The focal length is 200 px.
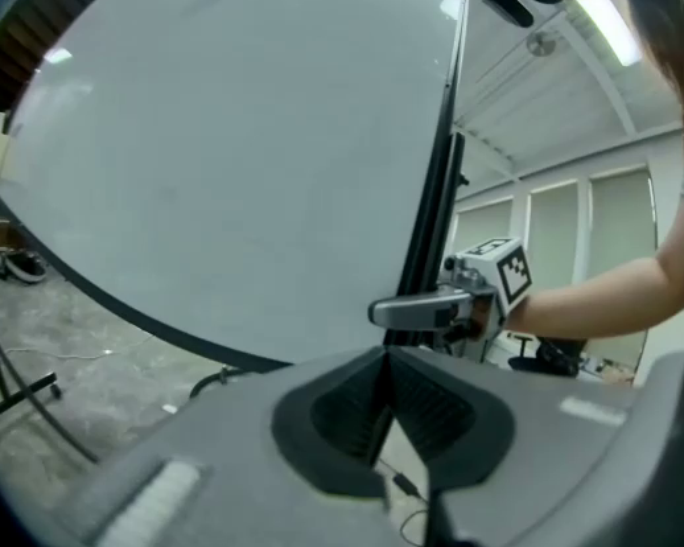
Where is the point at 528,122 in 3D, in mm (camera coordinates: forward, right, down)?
(1108, 1828, -1498)

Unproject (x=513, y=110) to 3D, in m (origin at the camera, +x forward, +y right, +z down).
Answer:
(1.092, 1.596, -1.557)

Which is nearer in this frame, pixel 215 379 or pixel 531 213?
pixel 215 379

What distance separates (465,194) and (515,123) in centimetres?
168.5

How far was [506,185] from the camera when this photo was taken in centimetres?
213.8

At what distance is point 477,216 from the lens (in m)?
2.774

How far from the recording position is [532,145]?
4.452 feet

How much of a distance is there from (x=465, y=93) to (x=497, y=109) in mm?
371

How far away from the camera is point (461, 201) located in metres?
3.161

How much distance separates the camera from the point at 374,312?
0.634ft

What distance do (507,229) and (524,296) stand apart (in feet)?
9.508

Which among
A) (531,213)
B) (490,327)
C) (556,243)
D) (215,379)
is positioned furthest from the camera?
(531,213)

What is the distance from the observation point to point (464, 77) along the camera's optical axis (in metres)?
1.031

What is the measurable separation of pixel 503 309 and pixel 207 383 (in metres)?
1.394

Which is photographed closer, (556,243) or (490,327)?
(490,327)

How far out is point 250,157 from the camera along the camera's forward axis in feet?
0.511

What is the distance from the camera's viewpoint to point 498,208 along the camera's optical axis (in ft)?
7.595

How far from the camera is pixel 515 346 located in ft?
5.476

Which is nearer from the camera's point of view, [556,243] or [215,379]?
[215,379]

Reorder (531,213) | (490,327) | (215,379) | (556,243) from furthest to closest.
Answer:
(531,213)
(556,243)
(215,379)
(490,327)

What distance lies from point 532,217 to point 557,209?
370mm

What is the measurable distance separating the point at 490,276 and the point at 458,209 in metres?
3.833

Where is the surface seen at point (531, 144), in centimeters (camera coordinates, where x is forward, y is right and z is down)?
(135.2, 211.8, -144.2)
